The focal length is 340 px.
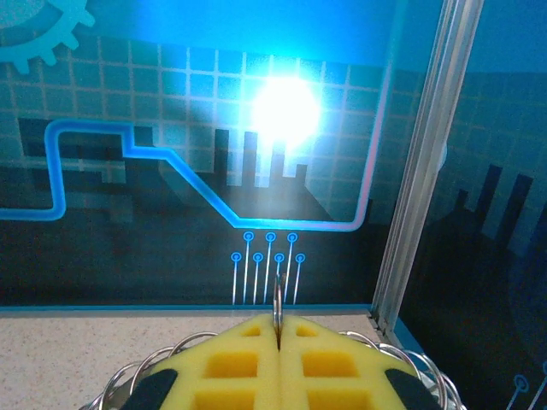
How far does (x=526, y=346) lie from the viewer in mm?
355

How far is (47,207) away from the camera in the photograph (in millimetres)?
492

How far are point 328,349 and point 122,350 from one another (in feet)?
1.574

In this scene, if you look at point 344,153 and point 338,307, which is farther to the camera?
point 338,307

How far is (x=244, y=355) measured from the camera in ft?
0.233

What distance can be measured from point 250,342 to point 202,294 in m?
0.532

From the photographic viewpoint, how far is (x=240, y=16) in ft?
1.429

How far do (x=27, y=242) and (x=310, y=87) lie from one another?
1.594ft

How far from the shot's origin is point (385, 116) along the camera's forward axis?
0.507m

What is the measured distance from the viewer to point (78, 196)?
1.616ft

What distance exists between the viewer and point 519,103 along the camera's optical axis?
0.375 metres

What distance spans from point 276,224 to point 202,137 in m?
0.181

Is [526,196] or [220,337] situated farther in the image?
[526,196]

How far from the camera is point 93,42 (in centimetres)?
42.5

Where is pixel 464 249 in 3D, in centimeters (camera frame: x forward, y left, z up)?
(45.1, -25.8, -5.6)

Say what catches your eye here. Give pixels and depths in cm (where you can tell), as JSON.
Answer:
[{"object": "keyring", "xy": [278, 307]}, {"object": "walls", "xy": [171, 128], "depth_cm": 47.6}]

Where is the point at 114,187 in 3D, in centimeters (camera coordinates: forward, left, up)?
(49.5, 23.7, 3.1)
